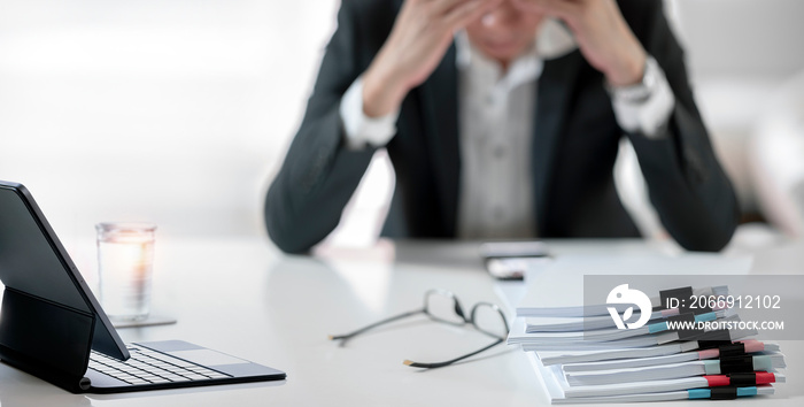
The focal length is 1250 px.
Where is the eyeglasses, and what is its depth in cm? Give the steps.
Location: (451, 316)
Opposite edges: (330, 337), (507, 321)
Size in pixels = sqrt((507 - 330)^2 + (337 - 321)^2) = 178 px
Actual size ≈ 18.3 cm
Depth = focal length * actual size / size in pixels = 1250 * 18.3 / 178 = 128.5 cm
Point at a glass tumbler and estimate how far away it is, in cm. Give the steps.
Location: (125, 269)
Opposite edges: (124, 223), (126, 320)
Size in pixels = sqrt((126 - 124)^2 + (320 - 223)^2) = 97 px
Actual size ≈ 9.6 cm
Depth = focal length * actual size / size in pixels = 1250 * 9.6 / 97 = 123.7 cm
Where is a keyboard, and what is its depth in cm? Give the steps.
Location: (152, 368)
Opposite edges: (90, 362), (231, 376)
Size in pixels = sqrt((231 - 90)^2 + (376 - 362)^2) = 142 px
Actual size ≈ 12.0 cm
Depth = focal length * actual size / size in pixels = 1250 * 12.0 / 142 = 105.6 cm
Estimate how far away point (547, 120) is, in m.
1.897
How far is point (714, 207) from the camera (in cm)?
174.2
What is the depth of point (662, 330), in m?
1.042
